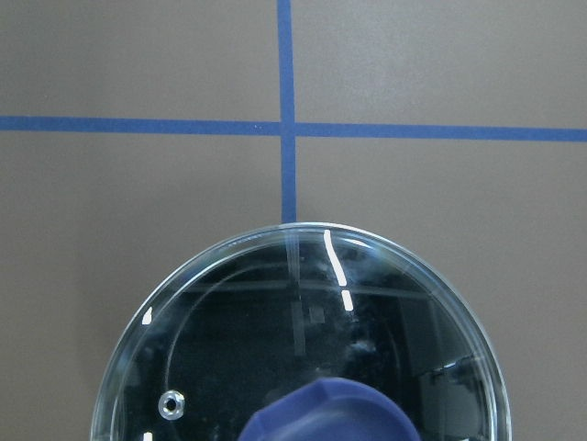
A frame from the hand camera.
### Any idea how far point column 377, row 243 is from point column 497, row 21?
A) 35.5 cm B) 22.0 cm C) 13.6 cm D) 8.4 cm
B

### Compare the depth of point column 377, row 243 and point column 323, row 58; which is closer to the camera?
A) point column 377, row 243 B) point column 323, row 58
A

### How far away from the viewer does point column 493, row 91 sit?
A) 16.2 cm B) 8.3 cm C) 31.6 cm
C

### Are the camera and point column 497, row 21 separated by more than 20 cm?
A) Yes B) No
A

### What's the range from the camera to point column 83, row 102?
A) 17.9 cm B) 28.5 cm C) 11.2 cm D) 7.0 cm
B

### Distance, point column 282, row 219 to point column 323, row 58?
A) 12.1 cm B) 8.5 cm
A

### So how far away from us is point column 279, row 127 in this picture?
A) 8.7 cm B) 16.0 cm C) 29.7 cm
C

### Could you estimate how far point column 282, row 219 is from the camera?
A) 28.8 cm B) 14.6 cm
A

